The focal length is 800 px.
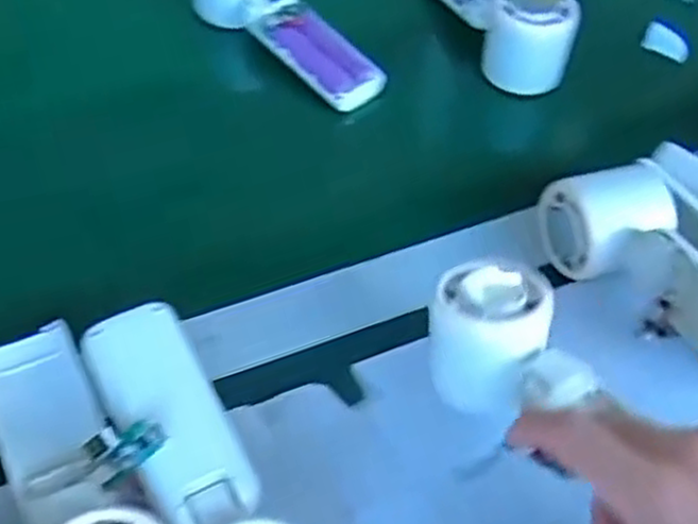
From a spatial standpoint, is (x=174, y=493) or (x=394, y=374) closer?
(x=174, y=493)

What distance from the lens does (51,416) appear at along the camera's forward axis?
0.36 meters

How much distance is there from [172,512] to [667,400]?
258 mm

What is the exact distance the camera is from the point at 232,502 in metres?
0.32

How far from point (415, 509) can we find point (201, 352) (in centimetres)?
13.6

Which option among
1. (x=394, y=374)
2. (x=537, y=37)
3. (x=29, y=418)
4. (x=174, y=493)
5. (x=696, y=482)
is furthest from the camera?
(x=537, y=37)

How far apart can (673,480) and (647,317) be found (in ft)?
0.54

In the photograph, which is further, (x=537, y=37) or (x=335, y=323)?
(x=537, y=37)

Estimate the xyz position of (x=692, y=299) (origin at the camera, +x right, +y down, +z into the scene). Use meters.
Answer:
(0.174, 0.019, 0.399)

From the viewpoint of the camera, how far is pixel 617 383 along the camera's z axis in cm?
42.9

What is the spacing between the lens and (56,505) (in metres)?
0.34

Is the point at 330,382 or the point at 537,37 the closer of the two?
the point at 330,382

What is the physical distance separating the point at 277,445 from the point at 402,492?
6.3cm

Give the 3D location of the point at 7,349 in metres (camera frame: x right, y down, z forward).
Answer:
(-0.161, 0.041, 0.377)

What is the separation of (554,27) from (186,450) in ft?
1.20

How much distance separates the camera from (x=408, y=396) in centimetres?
39.5

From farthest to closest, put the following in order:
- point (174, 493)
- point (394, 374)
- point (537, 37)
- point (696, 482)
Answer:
1. point (537, 37)
2. point (394, 374)
3. point (174, 493)
4. point (696, 482)

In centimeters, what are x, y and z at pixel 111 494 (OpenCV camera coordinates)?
(-10.1, 9.9, 33.7)

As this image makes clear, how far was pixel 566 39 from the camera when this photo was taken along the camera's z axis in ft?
1.75

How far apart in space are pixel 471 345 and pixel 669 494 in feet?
0.39

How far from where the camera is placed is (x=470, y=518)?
1.191 ft

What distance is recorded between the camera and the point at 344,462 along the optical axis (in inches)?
14.83

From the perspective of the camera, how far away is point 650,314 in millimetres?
416
